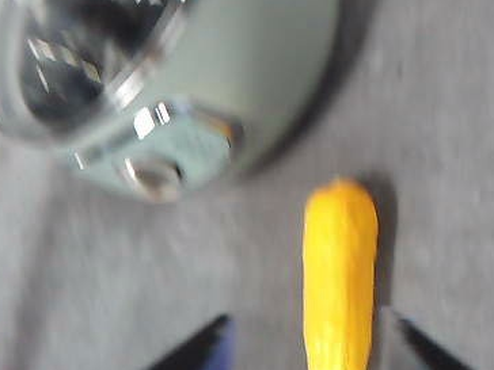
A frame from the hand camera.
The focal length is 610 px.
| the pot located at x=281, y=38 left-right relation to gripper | left |
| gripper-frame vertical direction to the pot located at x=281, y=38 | up |
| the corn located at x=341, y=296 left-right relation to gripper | right |
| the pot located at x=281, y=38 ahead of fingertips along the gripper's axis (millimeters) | 271 |
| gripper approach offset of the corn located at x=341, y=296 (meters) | 0.198 |
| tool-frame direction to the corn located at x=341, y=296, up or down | down |
